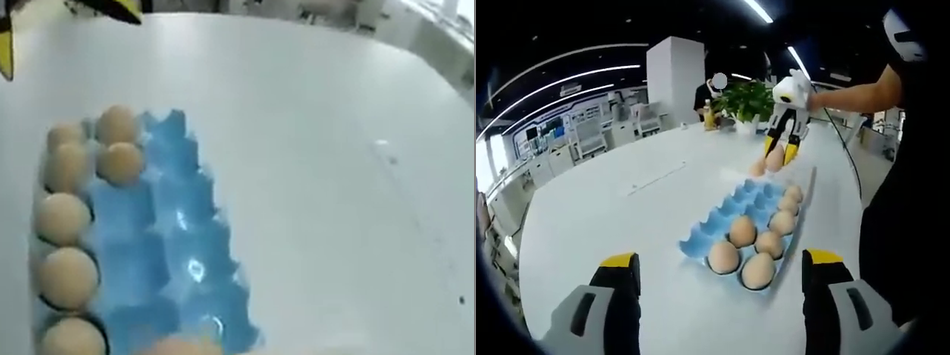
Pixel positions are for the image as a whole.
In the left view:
Looking at the spot at pixel column 391, row 210 and the blue tray at pixel column 185, row 249, the camera sits closer to the blue tray at pixel column 185, row 249.
Out of the spot at pixel column 69, row 151 and the spot at pixel column 96, row 74, the one further from the camera is the spot at pixel column 96, row 74.
From the spot at pixel column 74, row 89 to the blue tray at pixel column 185, row 249 it is 29.4 cm.
In camera coordinates, the spot at pixel column 74, row 89 has a depth of 36.4 cm.
